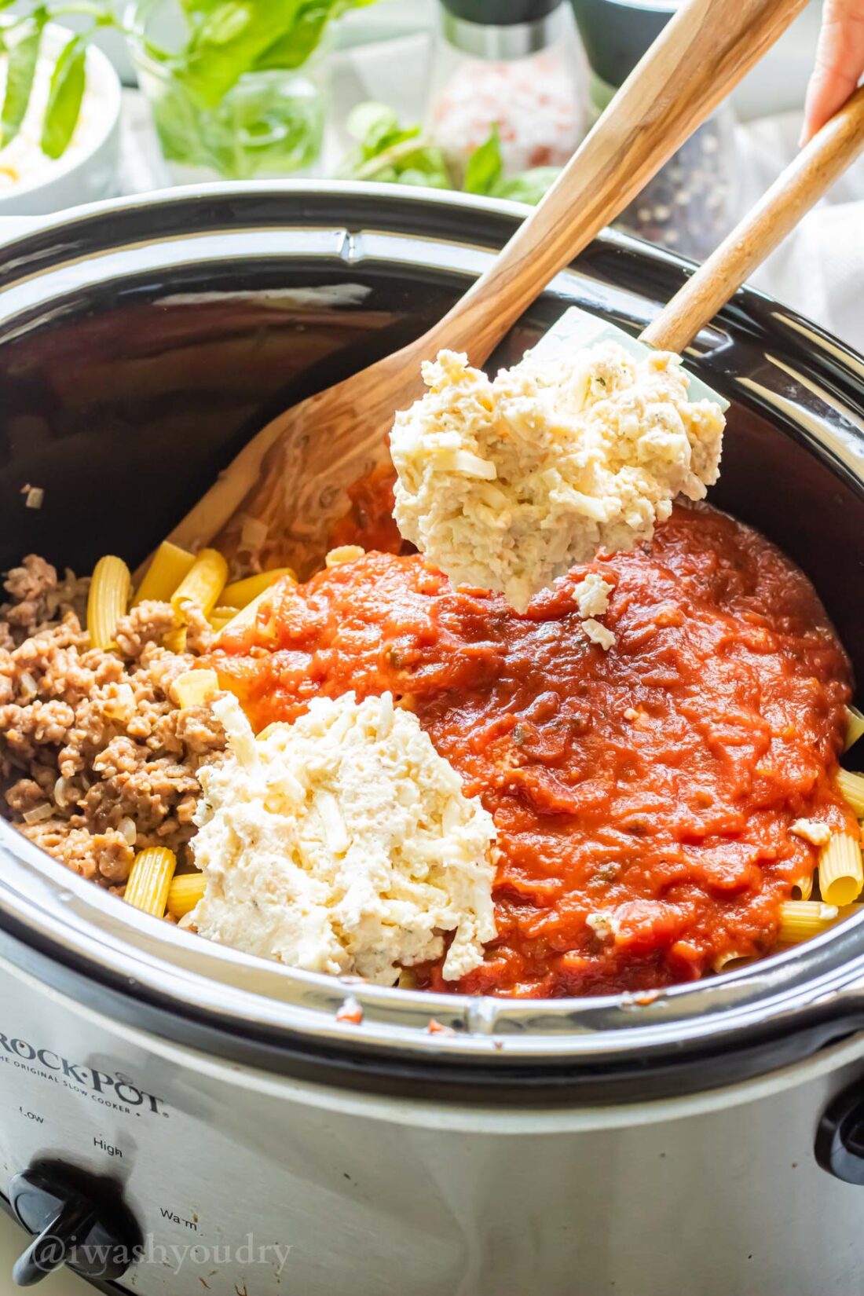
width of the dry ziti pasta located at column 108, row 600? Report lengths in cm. I'd estimate 1.4 centimeters.
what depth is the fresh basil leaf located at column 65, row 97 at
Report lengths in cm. 81.6 centimeters from the camera.
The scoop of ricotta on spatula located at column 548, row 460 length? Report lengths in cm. close to 10.6 centimeters
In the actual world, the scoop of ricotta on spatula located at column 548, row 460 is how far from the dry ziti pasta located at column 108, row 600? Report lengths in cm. Approximately 19.0 centimeters.
